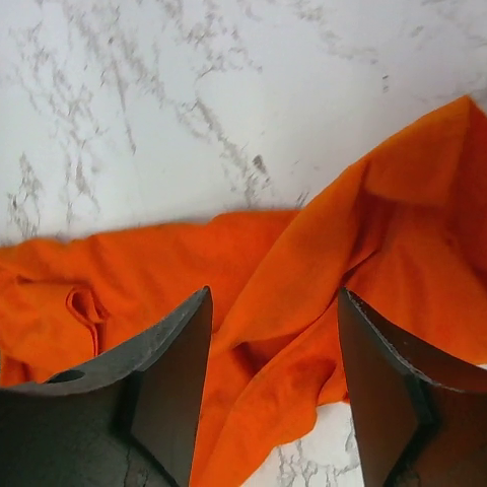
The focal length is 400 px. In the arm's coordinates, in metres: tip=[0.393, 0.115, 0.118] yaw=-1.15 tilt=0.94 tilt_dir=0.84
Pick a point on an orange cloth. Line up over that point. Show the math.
Orange cloth: at (441, 227)
Going straight down, the gripper lands at: (351, 276)
Error right in the picture ≈ 0.047 m
Error up in the picture ≈ 0.027 m
Picture right, in the arm's axes = (cos(yaw), sin(yaw)) = (cos(-1.15), sin(-1.15)) = (0.408, -0.913)
Picture up, in the arm's axes = (-sin(yaw), cos(yaw)) = (0.913, 0.408)
Move = error right × picture right + error up × picture up = 0.047 × (0.408, -0.913) + 0.027 × (0.913, 0.408) = (0.044, -0.032) m
New position = tip + move = (0.393, 0.115) + (0.044, -0.032) = (0.437, 0.083) m
Distance to move = √(0.044² + (-0.032)²) = 0.054 m
Lined up already (within 0.02 m)? 0.054 ≥ 0.02, so no
